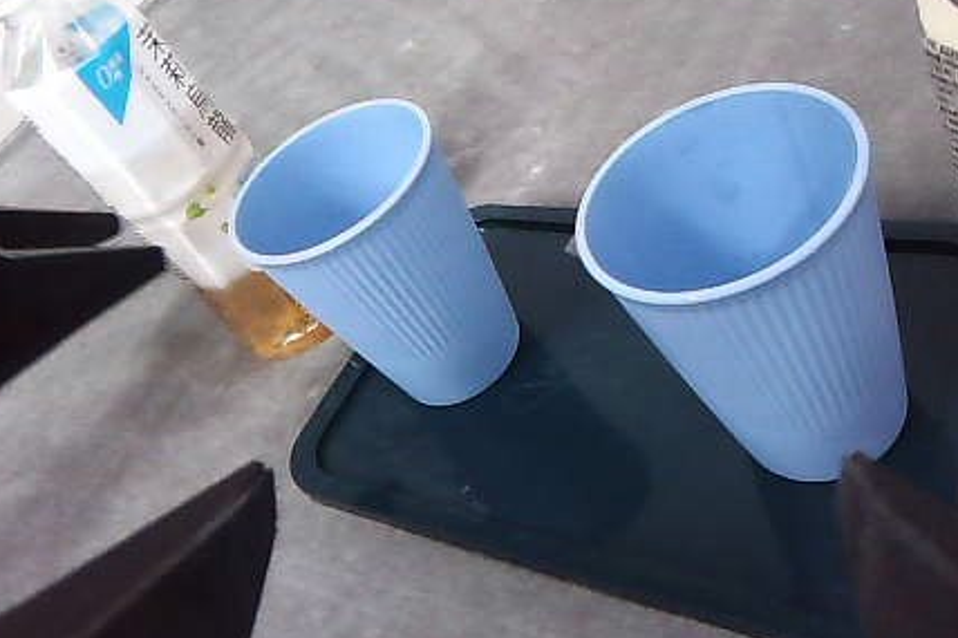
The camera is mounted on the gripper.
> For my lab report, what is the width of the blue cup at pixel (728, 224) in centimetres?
7.2 centimeters
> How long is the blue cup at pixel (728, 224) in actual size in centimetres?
11.7 centimeters
